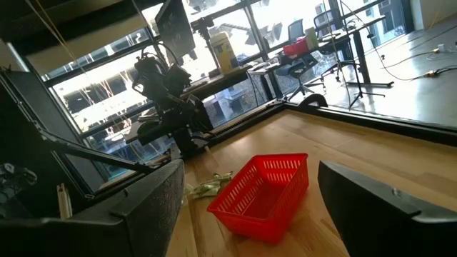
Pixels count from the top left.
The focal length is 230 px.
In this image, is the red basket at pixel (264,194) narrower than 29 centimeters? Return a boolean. true
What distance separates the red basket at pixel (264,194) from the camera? It's about 0.413 meters away.
